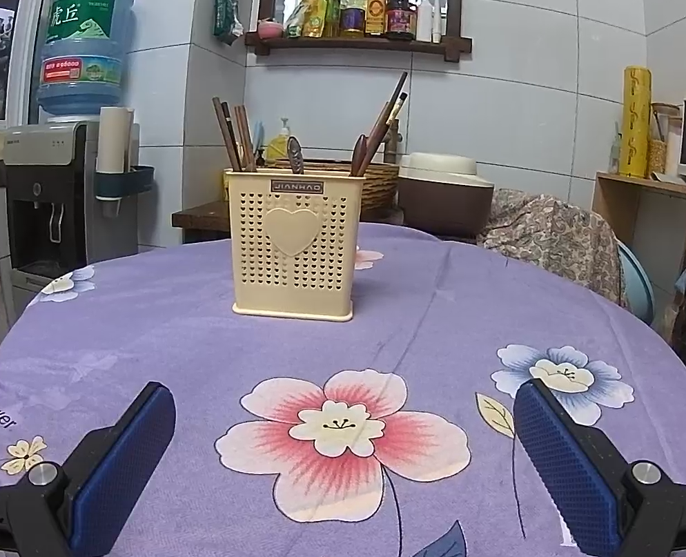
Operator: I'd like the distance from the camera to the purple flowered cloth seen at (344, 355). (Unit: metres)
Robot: That's 0.385 meters.
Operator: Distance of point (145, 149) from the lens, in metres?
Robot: Its depth is about 1.103 meters.
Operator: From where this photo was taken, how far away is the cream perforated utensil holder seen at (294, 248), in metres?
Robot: Around 0.435 meters.
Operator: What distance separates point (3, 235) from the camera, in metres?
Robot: Around 0.938 meters.
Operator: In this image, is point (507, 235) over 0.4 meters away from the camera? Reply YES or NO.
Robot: YES
